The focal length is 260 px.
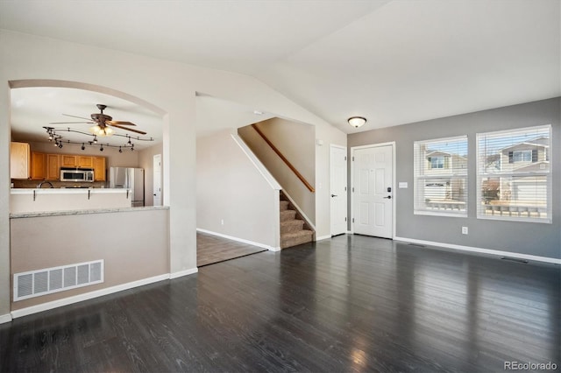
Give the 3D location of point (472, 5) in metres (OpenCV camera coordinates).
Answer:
(1.76, -1.67, 2.38)

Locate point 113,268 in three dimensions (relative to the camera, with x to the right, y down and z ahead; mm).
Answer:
(-1874, 920, 2906)

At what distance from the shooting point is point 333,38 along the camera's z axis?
9.77 feet

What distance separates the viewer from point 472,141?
4.51m

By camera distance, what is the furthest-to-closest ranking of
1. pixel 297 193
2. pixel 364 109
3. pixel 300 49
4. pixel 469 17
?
pixel 297 193
pixel 364 109
pixel 300 49
pixel 469 17

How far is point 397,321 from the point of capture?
2215 mm

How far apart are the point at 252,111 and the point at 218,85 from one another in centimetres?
78

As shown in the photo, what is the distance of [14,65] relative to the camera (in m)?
2.37

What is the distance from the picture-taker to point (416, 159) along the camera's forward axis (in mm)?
5172

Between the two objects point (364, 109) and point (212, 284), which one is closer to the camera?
point (212, 284)

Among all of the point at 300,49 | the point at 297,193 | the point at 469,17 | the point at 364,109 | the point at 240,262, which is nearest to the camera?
the point at 469,17

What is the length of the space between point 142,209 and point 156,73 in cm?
167

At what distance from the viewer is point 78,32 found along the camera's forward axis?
98.0 inches

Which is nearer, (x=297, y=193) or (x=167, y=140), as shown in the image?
(x=167, y=140)

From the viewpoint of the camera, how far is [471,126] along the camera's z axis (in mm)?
4512

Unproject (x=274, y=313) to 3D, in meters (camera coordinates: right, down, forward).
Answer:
(-0.05, 1.17, 2.39)

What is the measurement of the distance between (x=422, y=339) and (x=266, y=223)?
10.4ft

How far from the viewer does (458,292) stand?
2.80m

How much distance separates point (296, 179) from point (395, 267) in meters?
2.84

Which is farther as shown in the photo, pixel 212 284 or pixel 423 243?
pixel 423 243

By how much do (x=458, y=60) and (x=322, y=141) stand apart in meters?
2.74

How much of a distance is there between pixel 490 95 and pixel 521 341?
3.49m

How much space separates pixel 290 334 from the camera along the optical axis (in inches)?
80.5
